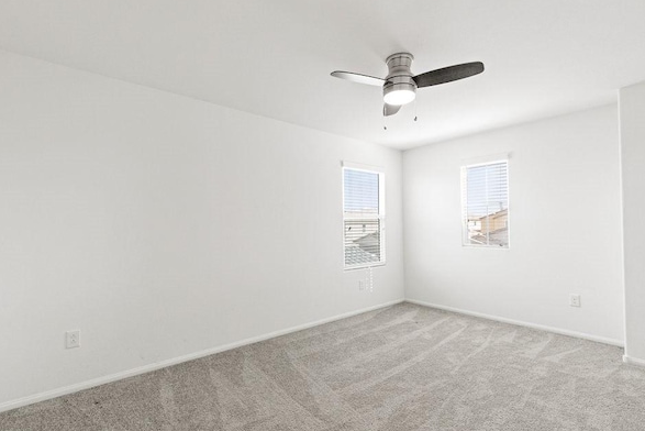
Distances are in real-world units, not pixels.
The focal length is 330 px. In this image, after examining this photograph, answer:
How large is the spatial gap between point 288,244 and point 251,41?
2.21 m

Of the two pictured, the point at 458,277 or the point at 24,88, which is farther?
the point at 458,277

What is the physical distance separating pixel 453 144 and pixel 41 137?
4.51m

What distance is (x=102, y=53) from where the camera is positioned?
2.33 metres

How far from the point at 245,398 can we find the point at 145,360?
41.7 inches

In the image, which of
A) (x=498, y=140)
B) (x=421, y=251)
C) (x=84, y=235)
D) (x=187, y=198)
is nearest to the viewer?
(x=84, y=235)

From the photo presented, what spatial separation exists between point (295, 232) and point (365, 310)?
1.62 meters

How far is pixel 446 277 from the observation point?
4.75 m

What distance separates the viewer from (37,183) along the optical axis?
237cm

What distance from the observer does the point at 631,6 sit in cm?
189

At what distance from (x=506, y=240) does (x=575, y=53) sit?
7.83 feet

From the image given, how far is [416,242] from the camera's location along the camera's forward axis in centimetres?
513

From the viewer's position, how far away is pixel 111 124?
2694mm

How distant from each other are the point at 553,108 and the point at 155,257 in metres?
4.18

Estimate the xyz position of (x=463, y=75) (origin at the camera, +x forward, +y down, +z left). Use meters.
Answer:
(2.13, -0.88, -0.89)

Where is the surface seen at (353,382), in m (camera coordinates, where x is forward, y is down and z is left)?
(2.58, 1.31, -0.24)

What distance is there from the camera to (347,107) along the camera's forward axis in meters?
3.40

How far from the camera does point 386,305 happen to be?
194 inches

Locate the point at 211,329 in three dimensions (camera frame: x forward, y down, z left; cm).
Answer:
(320, 111, 108)

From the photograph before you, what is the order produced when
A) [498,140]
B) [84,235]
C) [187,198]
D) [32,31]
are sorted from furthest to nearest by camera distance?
[498,140]
[187,198]
[84,235]
[32,31]

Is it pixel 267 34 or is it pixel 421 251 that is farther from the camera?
pixel 421 251

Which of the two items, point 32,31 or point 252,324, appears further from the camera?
point 252,324

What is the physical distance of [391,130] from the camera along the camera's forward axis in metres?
4.22
